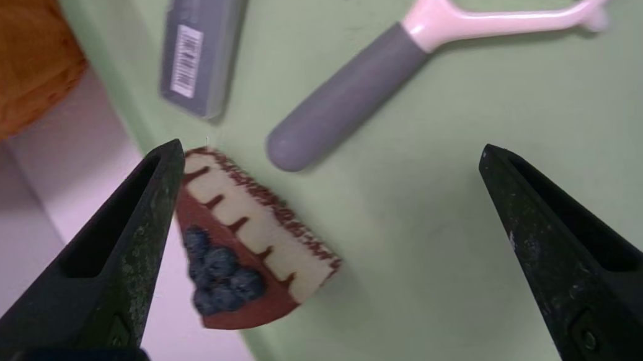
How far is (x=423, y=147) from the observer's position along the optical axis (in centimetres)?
17.6

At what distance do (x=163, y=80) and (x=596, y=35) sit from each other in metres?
0.190

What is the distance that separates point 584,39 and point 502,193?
0.072m

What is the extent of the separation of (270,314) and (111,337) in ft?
0.407

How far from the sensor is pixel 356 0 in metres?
0.165

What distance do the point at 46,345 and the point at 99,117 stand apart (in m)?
0.242

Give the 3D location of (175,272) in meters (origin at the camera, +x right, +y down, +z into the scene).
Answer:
(-0.105, 0.066, 0.286)

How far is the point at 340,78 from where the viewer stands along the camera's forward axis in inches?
6.49

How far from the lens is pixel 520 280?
179 millimetres

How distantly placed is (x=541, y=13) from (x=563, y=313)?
0.098 m

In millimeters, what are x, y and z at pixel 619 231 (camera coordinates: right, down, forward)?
(113, 19, 156)

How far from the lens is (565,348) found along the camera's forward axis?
88 mm

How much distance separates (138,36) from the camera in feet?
0.725

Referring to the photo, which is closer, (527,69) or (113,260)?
(113,260)

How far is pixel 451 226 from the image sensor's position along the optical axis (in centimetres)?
18.3

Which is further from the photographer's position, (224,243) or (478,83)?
(224,243)

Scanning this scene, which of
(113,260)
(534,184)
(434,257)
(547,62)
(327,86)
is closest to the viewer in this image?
(113,260)

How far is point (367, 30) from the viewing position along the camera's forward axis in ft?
0.551

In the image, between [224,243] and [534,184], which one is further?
[224,243]

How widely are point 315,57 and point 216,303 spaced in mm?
126

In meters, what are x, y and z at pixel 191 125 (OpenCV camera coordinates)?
(-0.076, -0.032, 0.228)

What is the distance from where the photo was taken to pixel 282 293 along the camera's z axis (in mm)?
182

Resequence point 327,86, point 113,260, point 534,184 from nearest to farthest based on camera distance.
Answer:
point 113,260, point 534,184, point 327,86
